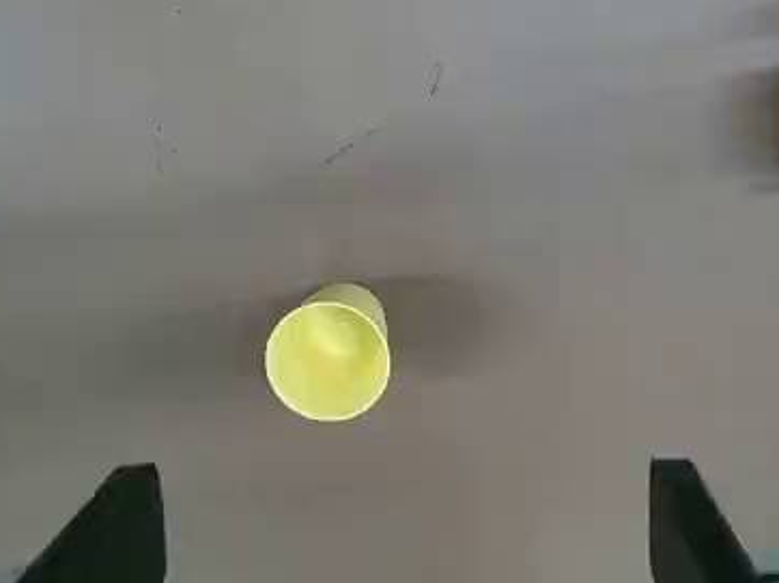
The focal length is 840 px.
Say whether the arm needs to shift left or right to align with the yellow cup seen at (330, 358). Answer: left
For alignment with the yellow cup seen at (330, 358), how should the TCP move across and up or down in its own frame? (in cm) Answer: left by 8.1 and down by 11.8
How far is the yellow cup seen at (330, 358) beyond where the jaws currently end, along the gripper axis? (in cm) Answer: 40.1
